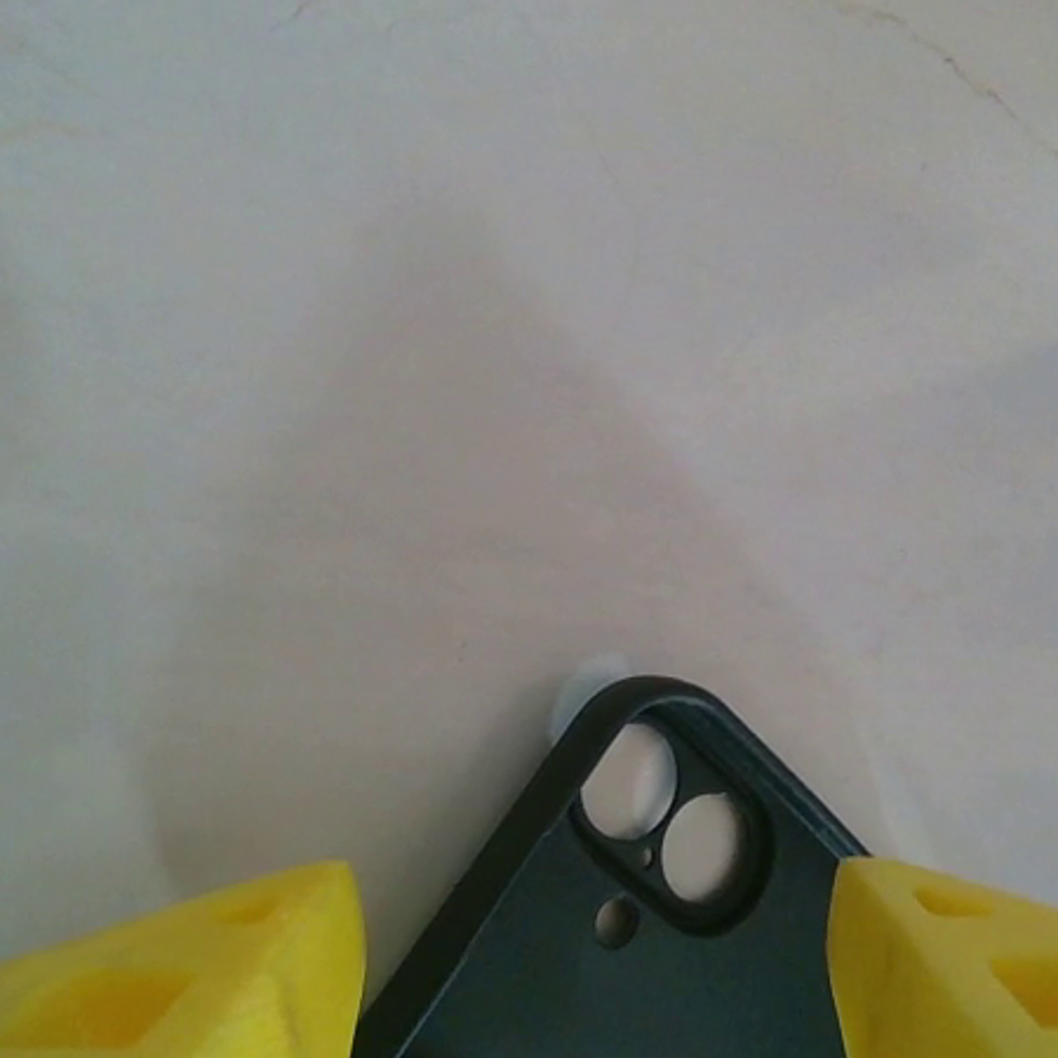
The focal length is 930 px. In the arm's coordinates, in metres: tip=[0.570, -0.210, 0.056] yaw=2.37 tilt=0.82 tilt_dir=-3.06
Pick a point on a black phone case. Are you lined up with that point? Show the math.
Black phone case: pixel (513, 1021)
Where the gripper would land, going straight down: (481, 870)
Gap right in the picture: about 0.006 m
Gap up in the picture: about -0.019 m
Picture right, in the arm's axes = (cos(yaw), sin(yaw)) = (cos(2.37), sin(2.37)) = (-0.717, 0.697)
Picture up, in the arm's axes = (-sin(yaw), cos(yaw)) = (-0.697, -0.717)
Move = gap right * picture right + gap up * picture up = 0.006 * (-0.717, 0.697) + (-0.019) * (-0.697, -0.717) = (0.009, 0.018) m
Target = tip + move = (0.570, -0.210) + (0.009, 0.018) = (0.579, -0.192) m
Length of the move = sqrt(0.009^2 + 0.018^2) = 0.02012 m
Lined up (within 0.02 m)? 0.02012 >= 0.02, so no
